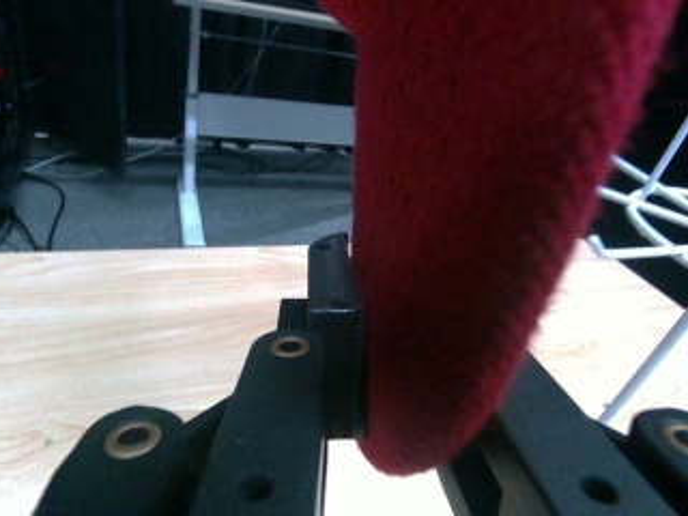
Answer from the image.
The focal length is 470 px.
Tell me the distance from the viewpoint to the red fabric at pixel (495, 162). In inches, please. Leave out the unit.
2.0
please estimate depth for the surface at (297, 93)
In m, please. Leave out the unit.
1.714
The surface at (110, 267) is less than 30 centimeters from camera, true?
no
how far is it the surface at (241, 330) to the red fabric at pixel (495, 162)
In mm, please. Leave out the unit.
349
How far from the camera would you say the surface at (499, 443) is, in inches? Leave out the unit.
2.4
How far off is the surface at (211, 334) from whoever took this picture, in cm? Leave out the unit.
36.6
